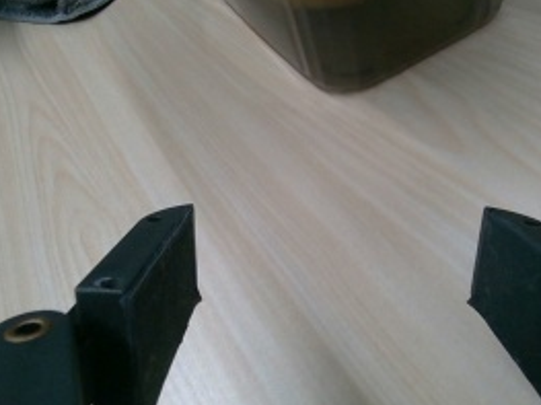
> The spot at x=315, y=362 and the lidded container at x=371, y=17: which one is nearer to the camera?
spot at x=315, y=362
> In this image, is the spot at x=64, y=346 over 0.03 meters away from the camera? Yes or no?
yes
> What's the z-distance of the spot at x=404, y=173 from the camera, in m?
0.204
> Where along the depth axis is the spot at x=227, y=282, counting from the camera, in m?
0.193
> I'm trying to tell which is farther from the camera, the spot at x=70, y=270 or the spot at x=198, y=95.
spot at x=198, y=95
> How much is the distance from the spot at x=35, y=284 to the lidded container at x=371, y=17, in m?
0.206
> What depth does the camera see the spot at x=35, y=284 at, in m?
0.221
> What is the direct line distance between the spot at x=64, y=346 and the spot at x=198, y=95, in m?
0.235
